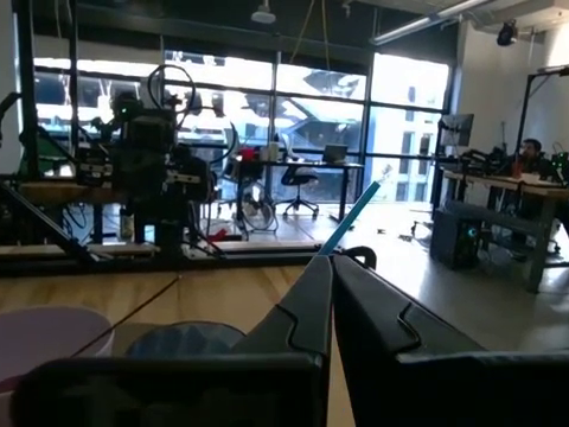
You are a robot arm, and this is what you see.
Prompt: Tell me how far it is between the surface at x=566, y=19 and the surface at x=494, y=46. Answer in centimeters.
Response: 79.4 cm.

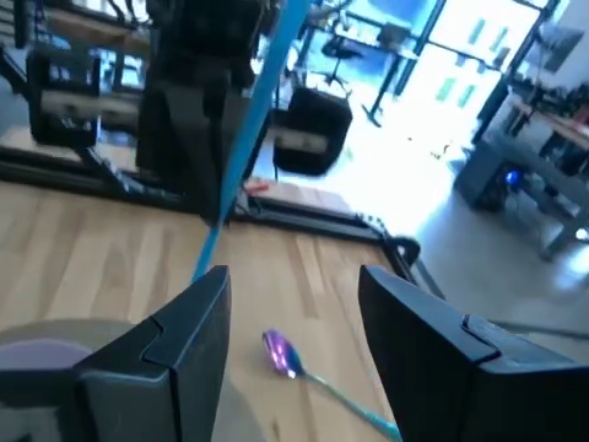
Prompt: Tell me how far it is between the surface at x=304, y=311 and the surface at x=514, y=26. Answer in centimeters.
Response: 527.9 cm.

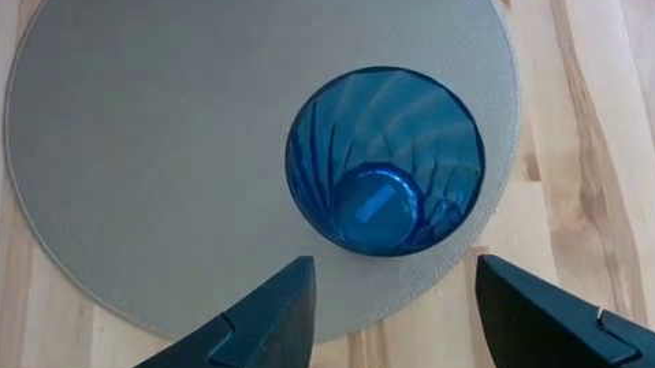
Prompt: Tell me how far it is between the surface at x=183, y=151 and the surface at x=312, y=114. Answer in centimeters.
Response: 15.0 cm.

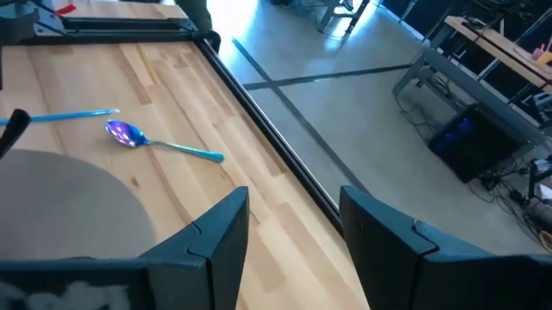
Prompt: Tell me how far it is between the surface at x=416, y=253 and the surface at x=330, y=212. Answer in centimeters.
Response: 47.8 cm.

